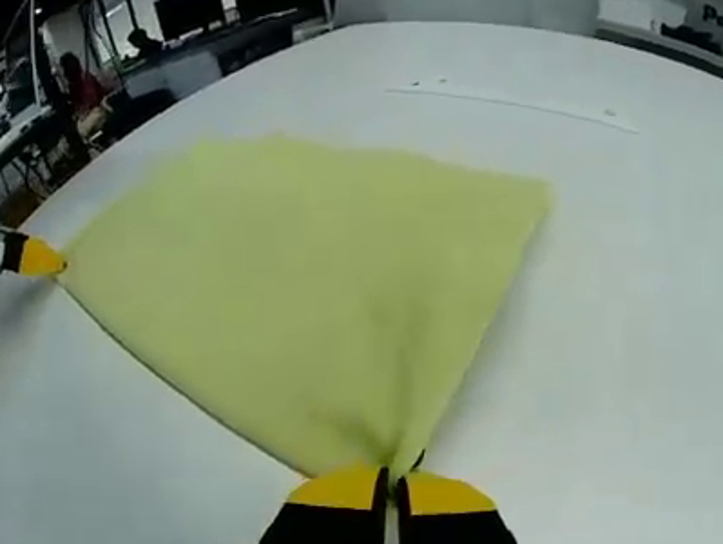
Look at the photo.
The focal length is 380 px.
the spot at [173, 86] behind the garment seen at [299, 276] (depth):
1829 mm
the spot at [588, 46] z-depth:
591 mm
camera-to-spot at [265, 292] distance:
196 mm
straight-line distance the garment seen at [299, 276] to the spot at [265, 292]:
20 mm
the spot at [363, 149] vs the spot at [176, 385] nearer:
the spot at [176, 385]
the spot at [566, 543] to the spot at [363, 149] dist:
295 mm
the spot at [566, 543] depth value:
92 mm
